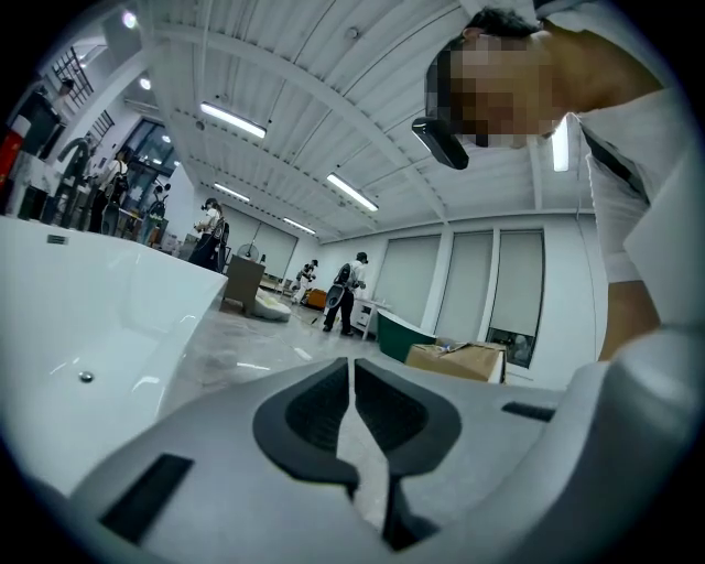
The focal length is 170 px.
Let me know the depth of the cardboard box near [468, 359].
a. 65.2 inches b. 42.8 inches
b.
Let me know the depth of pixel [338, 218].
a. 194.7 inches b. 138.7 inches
a.
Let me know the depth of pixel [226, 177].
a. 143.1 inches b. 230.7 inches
a.
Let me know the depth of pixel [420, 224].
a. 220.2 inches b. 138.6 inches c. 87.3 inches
b.
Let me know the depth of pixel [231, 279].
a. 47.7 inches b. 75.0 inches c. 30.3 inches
b.
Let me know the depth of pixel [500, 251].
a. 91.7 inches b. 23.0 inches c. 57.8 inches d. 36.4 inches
a.
